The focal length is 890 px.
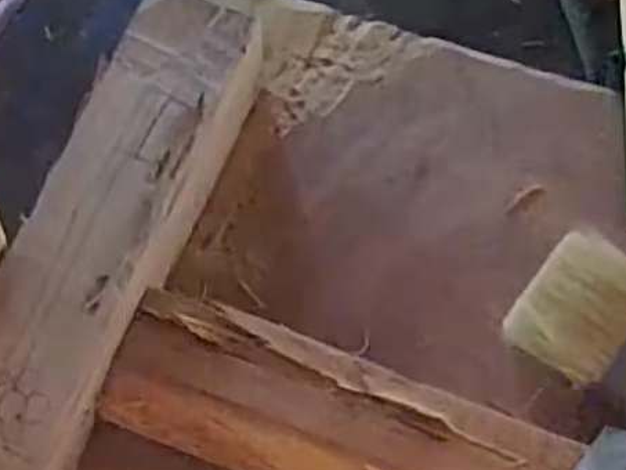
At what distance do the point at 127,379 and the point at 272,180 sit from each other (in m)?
0.098

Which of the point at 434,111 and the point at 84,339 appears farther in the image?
the point at 434,111

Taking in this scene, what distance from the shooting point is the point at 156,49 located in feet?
1.014

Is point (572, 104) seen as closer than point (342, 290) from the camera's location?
No

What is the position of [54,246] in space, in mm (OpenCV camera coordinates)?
(-81, 4, 276)

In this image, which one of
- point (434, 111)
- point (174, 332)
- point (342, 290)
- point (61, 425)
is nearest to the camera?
point (61, 425)

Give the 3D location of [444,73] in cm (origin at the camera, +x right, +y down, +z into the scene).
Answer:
(5.3, -6.5, 36.2)

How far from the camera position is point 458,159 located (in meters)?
0.345

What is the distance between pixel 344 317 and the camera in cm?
31.7

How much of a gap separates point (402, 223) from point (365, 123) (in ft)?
0.145

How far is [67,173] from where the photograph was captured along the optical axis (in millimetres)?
286

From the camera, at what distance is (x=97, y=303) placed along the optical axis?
0.269 meters

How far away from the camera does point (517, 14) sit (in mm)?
408

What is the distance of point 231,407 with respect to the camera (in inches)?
11.05

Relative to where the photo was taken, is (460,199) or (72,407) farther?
(460,199)

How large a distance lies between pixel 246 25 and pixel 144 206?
0.262 feet

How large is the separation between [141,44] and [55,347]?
0.365 ft

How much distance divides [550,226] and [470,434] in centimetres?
9.5

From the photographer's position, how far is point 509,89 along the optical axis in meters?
0.361

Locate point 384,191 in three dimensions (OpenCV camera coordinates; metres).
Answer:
(0.027, -0.016, 0.337)

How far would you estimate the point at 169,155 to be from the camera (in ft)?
0.962

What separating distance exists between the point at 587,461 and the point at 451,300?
7.4cm

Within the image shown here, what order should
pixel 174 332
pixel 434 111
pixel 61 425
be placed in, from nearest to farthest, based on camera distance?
pixel 61 425, pixel 174 332, pixel 434 111
